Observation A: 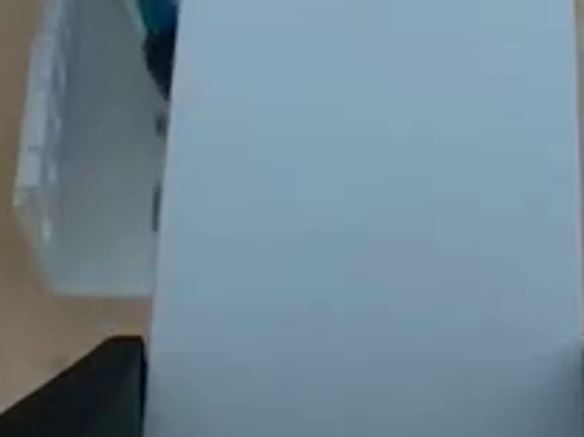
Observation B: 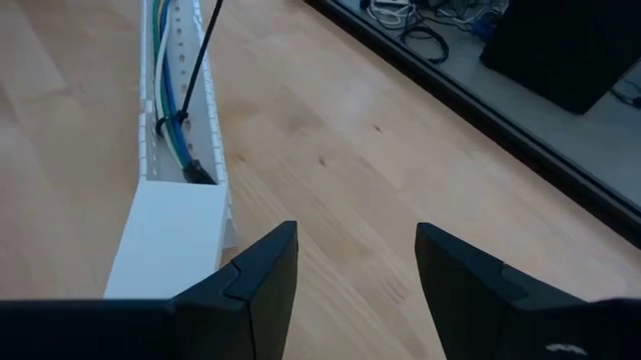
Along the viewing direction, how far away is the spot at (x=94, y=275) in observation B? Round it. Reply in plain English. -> It's roughly 8 inches from the lens.
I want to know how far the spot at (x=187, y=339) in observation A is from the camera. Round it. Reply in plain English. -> Looks like 4 inches.
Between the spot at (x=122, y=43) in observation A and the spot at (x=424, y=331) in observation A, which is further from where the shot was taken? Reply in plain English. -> The spot at (x=122, y=43) in observation A is further away.
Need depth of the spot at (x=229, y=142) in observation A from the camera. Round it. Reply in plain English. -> The spot at (x=229, y=142) in observation A sits about 5 inches away.
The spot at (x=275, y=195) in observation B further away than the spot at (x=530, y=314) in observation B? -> Yes
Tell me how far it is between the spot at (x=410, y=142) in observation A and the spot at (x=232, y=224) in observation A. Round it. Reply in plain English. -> Around 1 inch, point to point.
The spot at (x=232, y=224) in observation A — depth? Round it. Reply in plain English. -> Estimated at 4 inches.
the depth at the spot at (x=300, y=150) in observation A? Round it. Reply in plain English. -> I'd estimate 5 inches.
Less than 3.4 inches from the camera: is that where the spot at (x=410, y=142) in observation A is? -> No
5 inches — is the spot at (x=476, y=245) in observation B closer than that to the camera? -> No
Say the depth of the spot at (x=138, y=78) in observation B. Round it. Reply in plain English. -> Roughly 13 inches.
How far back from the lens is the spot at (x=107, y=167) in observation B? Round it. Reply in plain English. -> Maybe 10 inches.
